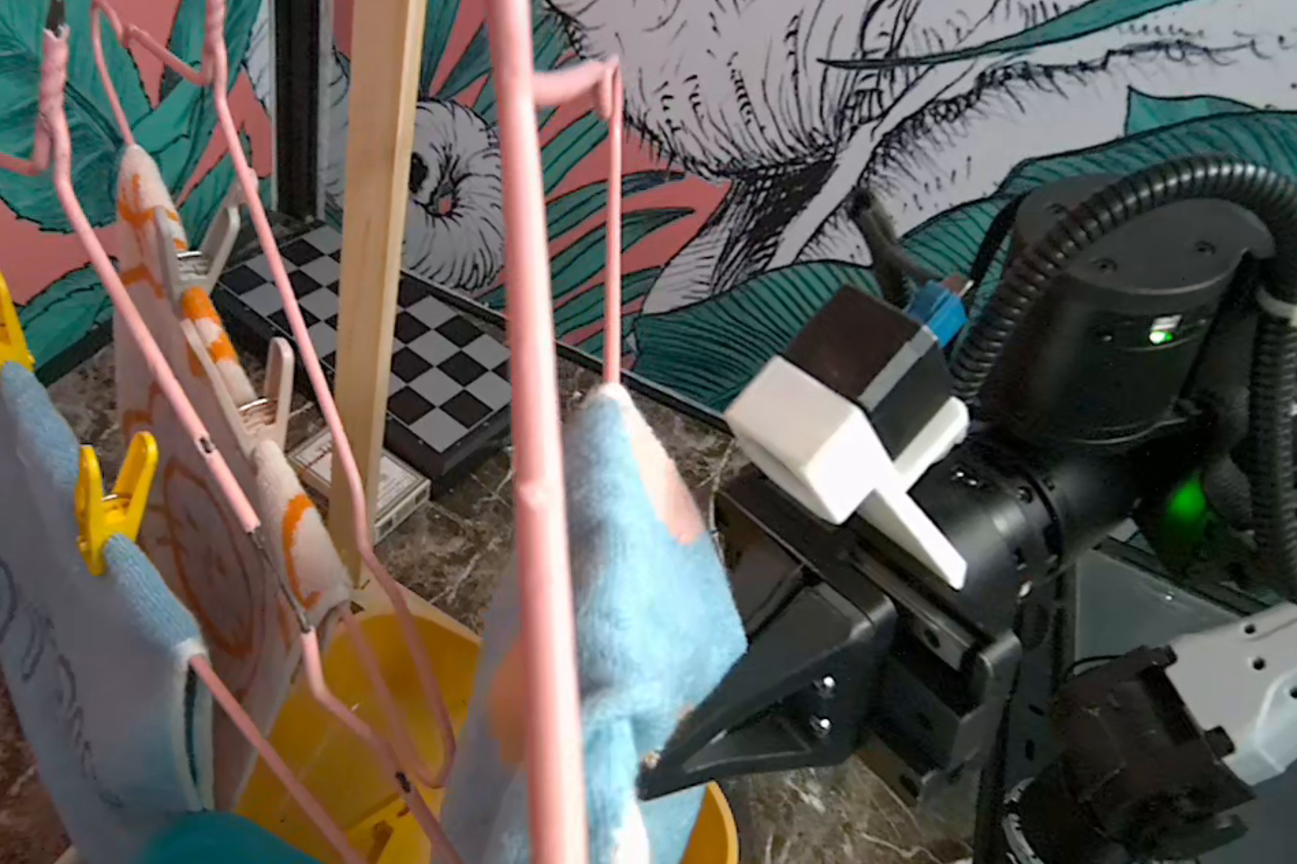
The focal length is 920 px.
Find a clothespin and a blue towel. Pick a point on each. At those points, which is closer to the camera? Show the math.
Clothespin: at (105, 513), depth: about 32.3 cm
Blue towel: at (88, 723), depth: about 38.2 cm
Compare the depths: 32.3 < 38.2
Closer: clothespin
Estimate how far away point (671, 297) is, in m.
0.84
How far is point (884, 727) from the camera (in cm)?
29.1
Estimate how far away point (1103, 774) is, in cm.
47.5
